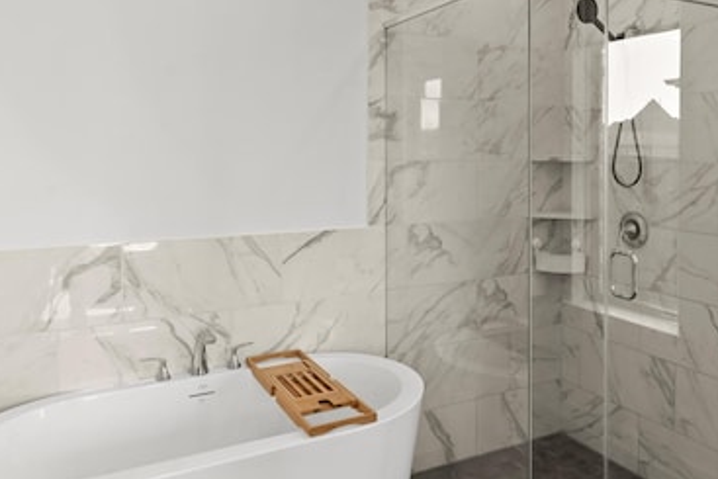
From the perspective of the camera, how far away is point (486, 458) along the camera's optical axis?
8.19 ft

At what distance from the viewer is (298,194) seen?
2.90 meters

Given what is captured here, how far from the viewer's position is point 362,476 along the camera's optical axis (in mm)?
2203

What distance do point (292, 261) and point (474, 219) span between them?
83 centimetres

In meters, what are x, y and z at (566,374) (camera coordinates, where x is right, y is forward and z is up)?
(0.71, 2.22, -0.46)

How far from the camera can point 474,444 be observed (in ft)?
8.32

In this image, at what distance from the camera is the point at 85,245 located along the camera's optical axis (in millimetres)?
2615

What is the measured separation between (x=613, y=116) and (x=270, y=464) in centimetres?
158

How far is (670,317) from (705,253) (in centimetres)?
30

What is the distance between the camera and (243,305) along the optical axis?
2827 mm

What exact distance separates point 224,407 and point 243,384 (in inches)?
4.4

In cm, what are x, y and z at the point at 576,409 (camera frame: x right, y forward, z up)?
(75, 225, -59)

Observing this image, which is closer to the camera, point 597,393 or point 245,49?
point 597,393

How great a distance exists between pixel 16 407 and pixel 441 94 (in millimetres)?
1871

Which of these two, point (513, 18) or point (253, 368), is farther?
point (253, 368)

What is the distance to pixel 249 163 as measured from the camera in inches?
111

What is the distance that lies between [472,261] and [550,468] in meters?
0.78

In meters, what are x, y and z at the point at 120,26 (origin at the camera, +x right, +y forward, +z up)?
(-0.87, 2.60, 0.80)

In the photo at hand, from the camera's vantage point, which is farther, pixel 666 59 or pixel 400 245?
pixel 400 245

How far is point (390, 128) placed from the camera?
2.98 m

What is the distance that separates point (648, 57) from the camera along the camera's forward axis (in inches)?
89.0
